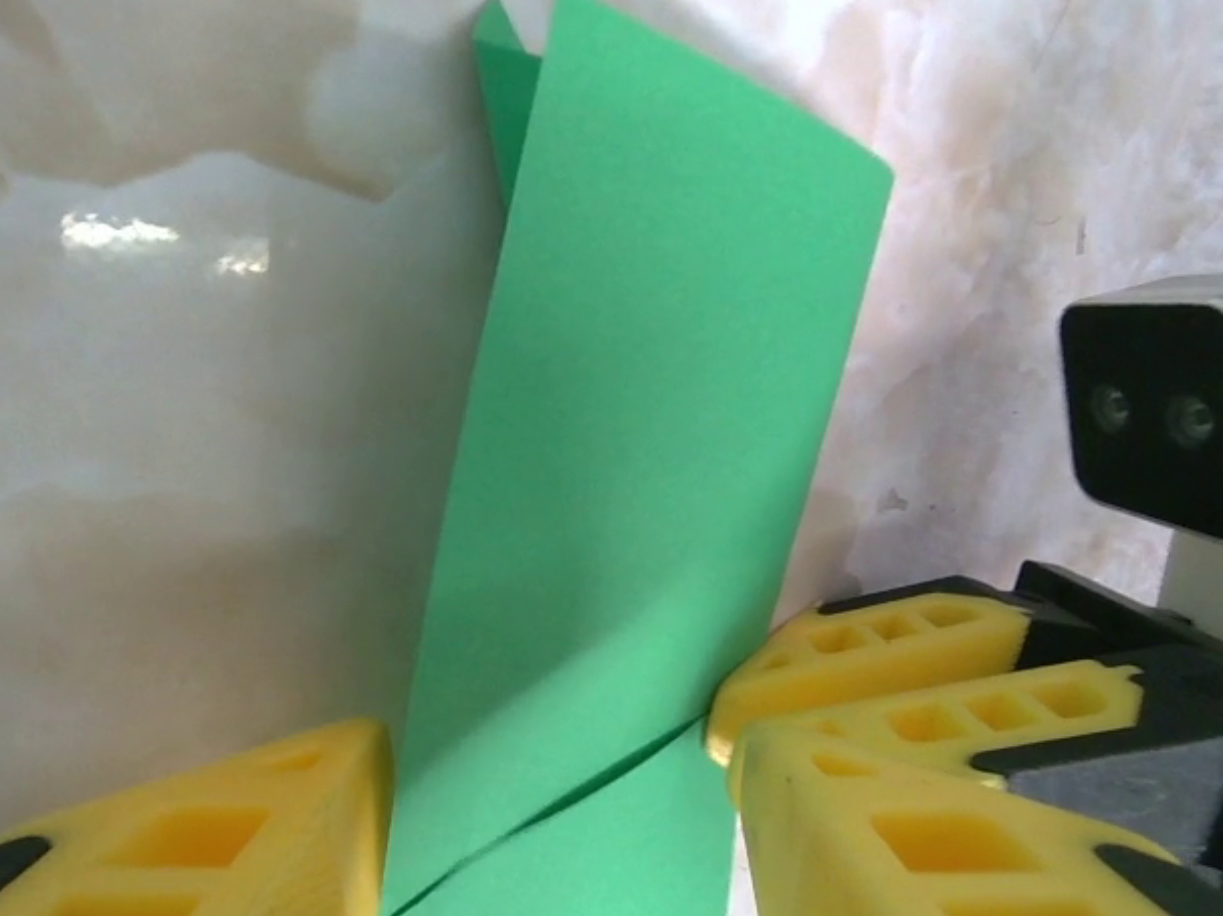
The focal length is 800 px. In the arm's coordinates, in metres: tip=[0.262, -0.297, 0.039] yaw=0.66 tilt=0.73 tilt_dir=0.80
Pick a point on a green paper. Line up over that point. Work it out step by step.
Green paper: at (691, 233)
Spot straight below the gripper: (504, 708)
Offset right in the picture ≈ 0.031 m
Offset up in the picture ≈ 0.057 m
Picture right, in the arm's axes = (cos(yaw), sin(yaw)) = (cos(0.66), sin(0.66)) = (0.790, 0.613)
Picture up, in the arm's axes = (-sin(yaw), cos(yaw)) = (-0.613, 0.790)
Move = offset right * picture right + offset up * picture up = 0.031 * (0.790, 0.613) + 0.057 * (-0.613, 0.790) = (-0.010, 0.064) m
Target = tip + move = (0.262, -0.297) + (-0.010, 0.064) = (0.252, -0.233) m
Distance to move = sqrt((-0.010)^2 + 0.064^2) = 0.065 m
Lined up before the move (within 0.02 m)? 0.065 >= 0.02, so no
